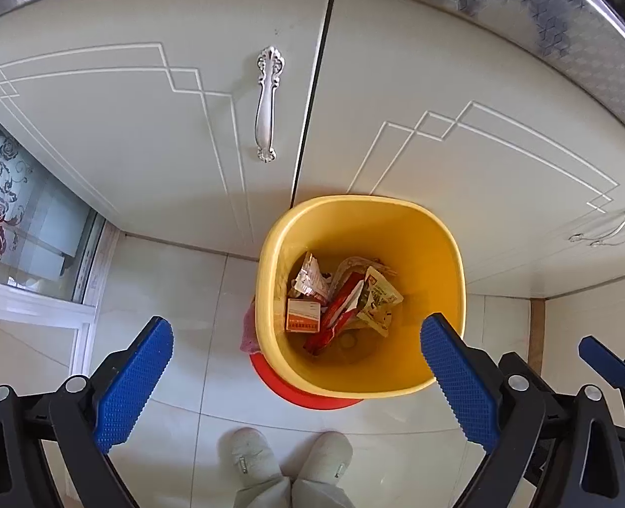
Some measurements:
Judging by depth only, is the white cabinet doors @ x=148, y=112 nearer to the viewer than the crumpled pale wrapper @ x=311, y=280? (yes/no)
Yes

Guess how far the yellow-green snack packet @ x=379, y=298 is from the lens. Answer in a sentence.
The yellow-green snack packet @ x=379, y=298 is at a depth of 473 mm.

Which of the tiled floor @ x=198, y=303 and the red wrapper @ x=339, y=313 is at the greater distance from the camera? Answer in a sentence.
From the camera's viewpoint, the farther of the tiled floor @ x=198, y=303 and the red wrapper @ x=339, y=313 is the tiled floor.

which one closer to camera, the small orange-and-white box @ x=304, y=315 or pixel x=124, y=330? Answer in a sentence.
Between the small orange-and-white box @ x=304, y=315 and pixel x=124, y=330, the lens is nearest to the small orange-and-white box @ x=304, y=315.

I want to know how far the white cabinet doors @ x=148, y=112 is from the red wrapper @ x=339, y=313. Answer in a sentence.
Between the white cabinet doors @ x=148, y=112 and the red wrapper @ x=339, y=313, the distance is 371 mm.

how far away is pixel x=345, y=231 from the camera in this shot
Answer in a sentence.
From the viewpoint of this photo, pixel x=345, y=231 is 414 mm away.

How far back from the lens is pixel x=450, y=146? Tell me briefly.
In camera coordinates, pixel x=450, y=146 has a depth of 227 mm.

Find the depth of pixel x=280, y=8. Tell me briefly.
The range from the camera to pixel x=280, y=8 is 129 mm.

